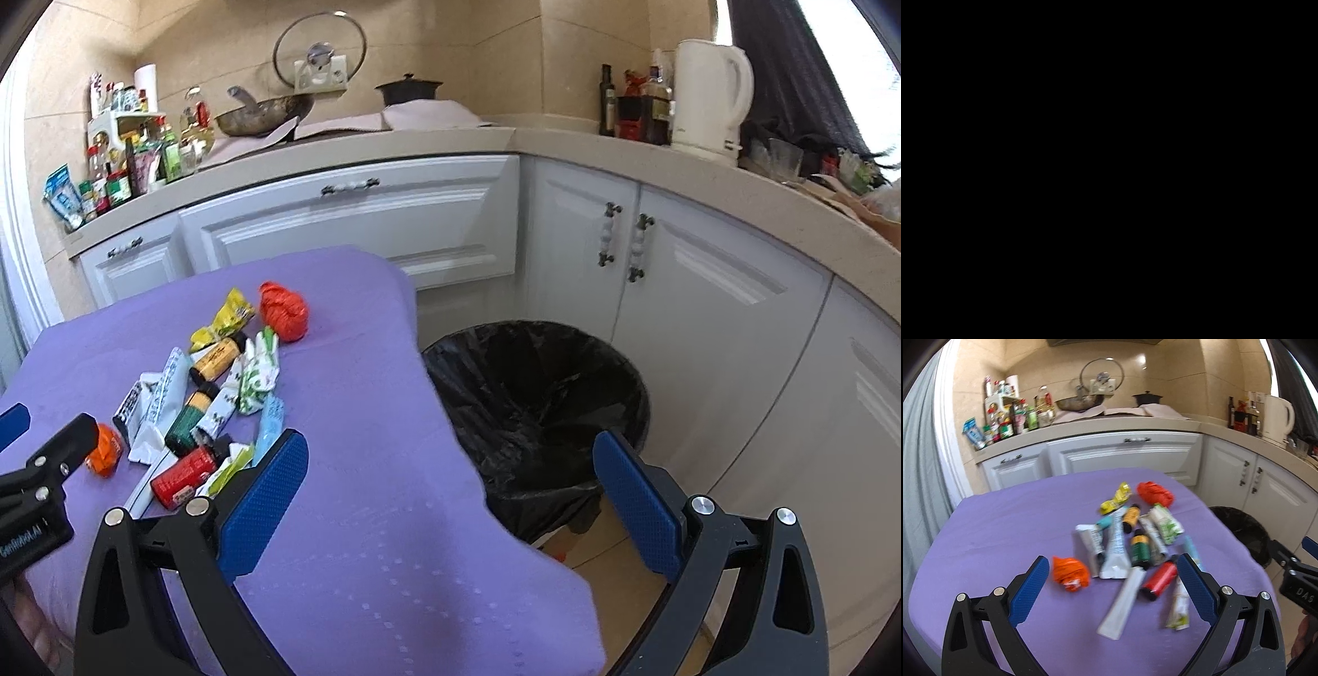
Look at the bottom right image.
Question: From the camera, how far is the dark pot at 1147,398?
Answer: It's 78.5 centimeters away.

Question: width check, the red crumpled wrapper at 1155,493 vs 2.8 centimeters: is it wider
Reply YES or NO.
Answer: YES.

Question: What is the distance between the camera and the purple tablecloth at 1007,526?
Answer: Depth: 29.9 centimeters.

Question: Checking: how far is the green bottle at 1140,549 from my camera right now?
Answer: Roughly 20.7 centimeters.

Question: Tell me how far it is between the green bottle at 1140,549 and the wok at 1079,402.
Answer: My estimate is 83.2 centimeters.

